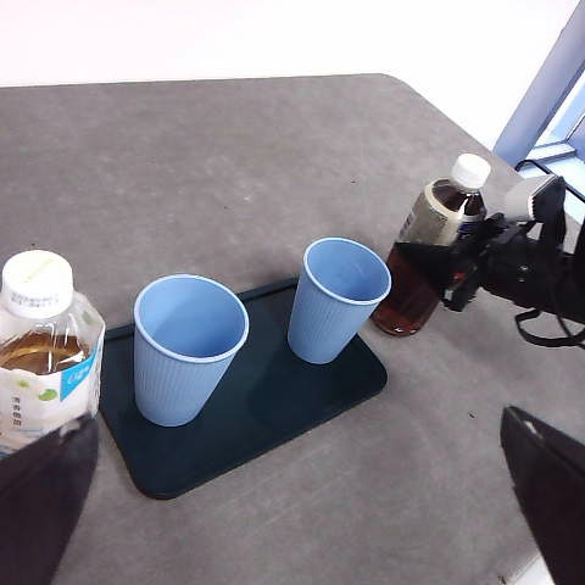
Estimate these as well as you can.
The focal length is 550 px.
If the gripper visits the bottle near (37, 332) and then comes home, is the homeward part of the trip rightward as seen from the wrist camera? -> Yes.
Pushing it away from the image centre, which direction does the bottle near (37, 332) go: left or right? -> Left.
